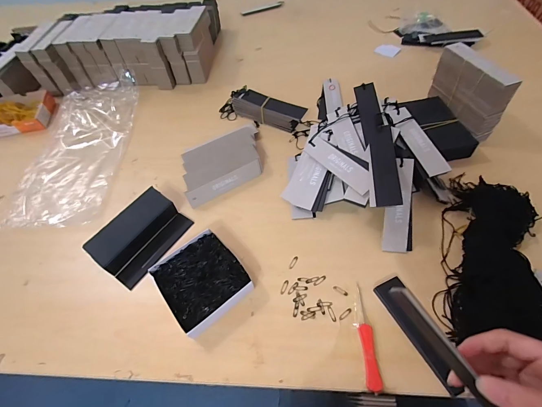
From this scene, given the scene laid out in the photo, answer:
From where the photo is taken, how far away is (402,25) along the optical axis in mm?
702

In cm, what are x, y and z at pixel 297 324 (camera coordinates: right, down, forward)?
(3.2, 14.5, 34.4)

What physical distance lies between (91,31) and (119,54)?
7.3 cm

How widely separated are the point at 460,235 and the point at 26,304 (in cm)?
58.5

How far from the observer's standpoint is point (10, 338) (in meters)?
0.36

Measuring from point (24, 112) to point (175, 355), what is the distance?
618mm

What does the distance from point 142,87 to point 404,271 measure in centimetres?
63.6

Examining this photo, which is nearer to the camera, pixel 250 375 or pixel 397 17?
pixel 250 375

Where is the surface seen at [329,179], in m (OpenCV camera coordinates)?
(0.086, -0.035, 0.424)

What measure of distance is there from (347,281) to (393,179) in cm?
14.4

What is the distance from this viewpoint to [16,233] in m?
0.43

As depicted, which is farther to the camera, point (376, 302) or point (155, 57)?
point (155, 57)

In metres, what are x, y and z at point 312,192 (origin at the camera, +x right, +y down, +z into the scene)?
(0.063, -0.017, 0.428)

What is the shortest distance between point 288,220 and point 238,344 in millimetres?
179

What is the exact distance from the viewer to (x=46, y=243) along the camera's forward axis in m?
0.42

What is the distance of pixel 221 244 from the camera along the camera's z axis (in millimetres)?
389

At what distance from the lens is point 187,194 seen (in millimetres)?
441

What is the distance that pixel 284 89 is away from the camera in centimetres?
61.6

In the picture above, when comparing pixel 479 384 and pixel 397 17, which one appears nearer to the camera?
pixel 479 384

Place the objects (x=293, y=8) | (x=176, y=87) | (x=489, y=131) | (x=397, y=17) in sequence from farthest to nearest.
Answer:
1. (x=293, y=8)
2. (x=397, y=17)
3. (x=176, y=87)
4. (x=489, y=131)

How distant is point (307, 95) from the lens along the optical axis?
593 millimetres

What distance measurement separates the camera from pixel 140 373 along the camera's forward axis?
1.079 feet

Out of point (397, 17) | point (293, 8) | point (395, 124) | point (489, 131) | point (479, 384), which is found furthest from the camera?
point (293, 8)
